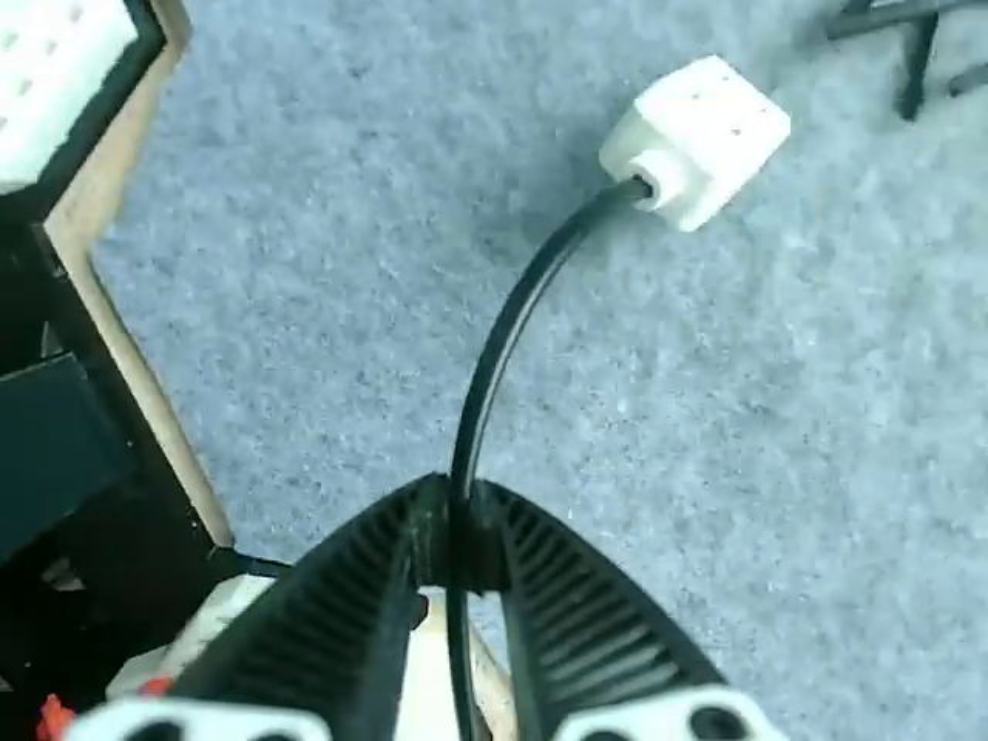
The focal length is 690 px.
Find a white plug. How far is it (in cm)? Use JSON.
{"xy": [698, 135], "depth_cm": 14.7}
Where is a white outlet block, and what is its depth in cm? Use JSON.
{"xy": [59, 45], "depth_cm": 15.6}
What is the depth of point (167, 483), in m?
0.197
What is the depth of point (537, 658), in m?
0.087
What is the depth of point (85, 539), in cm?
19.7
